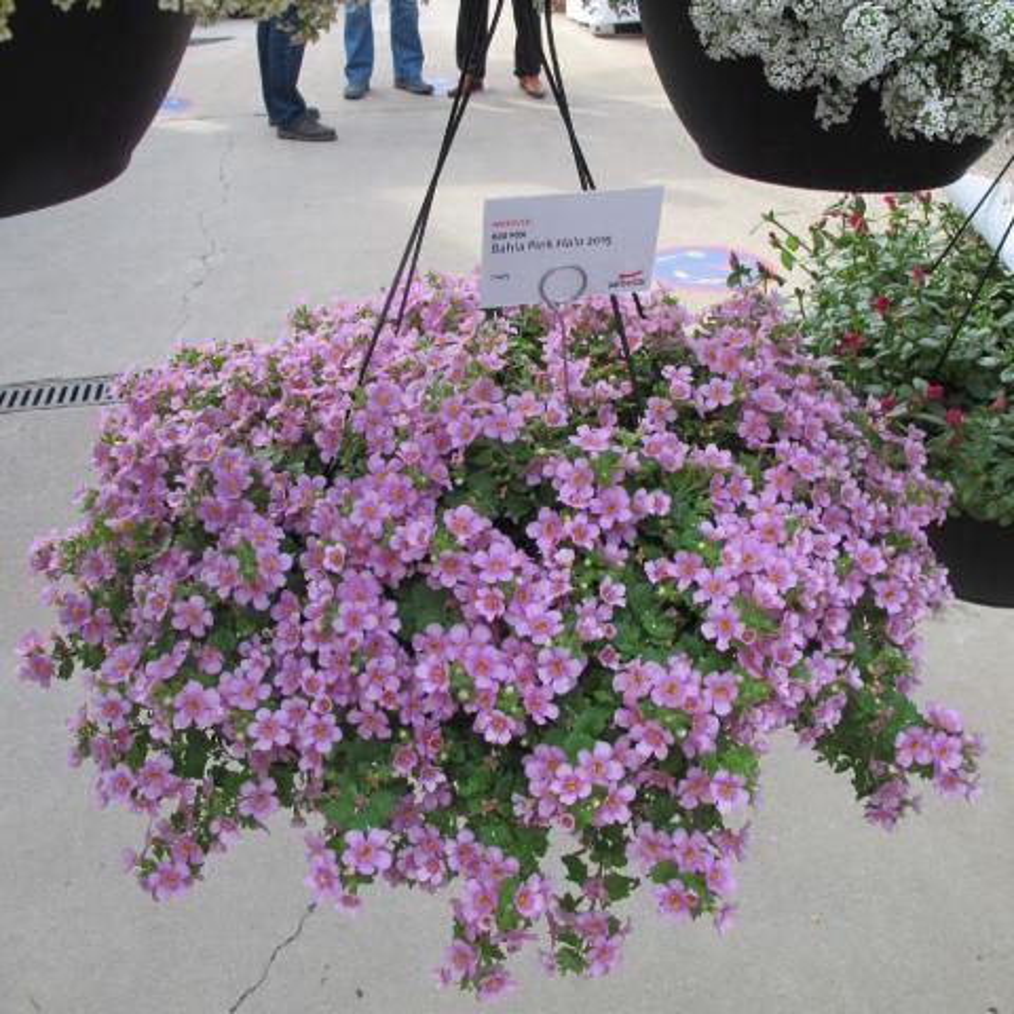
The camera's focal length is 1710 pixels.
(1) What's the distance to the white sign card located at [569, 246] from the camera position? (Unit: inches) Leave out the unit.
Solution: 47.2
(2) will need to grip the hanging basket of pink flowers located at [495, 607], how wide is it
(Unit: inches) Leave out the unit.
Solution: 24.6
(3) Guess the length of the white sign card located at [569, 246]. (Unit: inches) Leave out the unit.
Solution: 4.9
